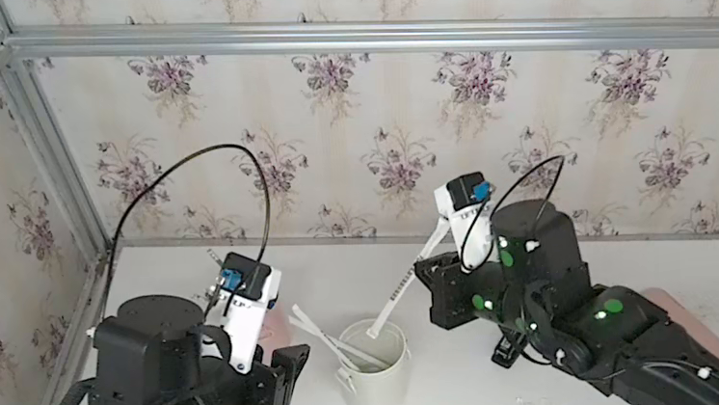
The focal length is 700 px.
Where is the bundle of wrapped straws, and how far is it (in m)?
(358, 358), 0.970 m
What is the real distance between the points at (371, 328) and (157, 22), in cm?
52.2
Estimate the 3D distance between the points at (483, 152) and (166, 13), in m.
0.512
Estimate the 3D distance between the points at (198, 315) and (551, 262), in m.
0.285
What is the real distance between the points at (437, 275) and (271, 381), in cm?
19.8
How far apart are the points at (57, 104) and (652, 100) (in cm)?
90.3
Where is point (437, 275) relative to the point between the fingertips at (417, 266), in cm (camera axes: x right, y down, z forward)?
1.8, 1.5, -10.7
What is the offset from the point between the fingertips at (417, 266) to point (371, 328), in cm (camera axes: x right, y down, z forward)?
-5.8, 7.2, 10.5
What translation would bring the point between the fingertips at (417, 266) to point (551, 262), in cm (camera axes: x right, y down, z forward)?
11.0, 0.9, -20.3
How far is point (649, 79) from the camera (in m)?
1.061
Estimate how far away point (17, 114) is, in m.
1.022
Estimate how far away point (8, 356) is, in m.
1.006
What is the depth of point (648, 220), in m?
1.257
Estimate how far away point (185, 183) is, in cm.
116.0
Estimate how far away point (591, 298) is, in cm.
60.6
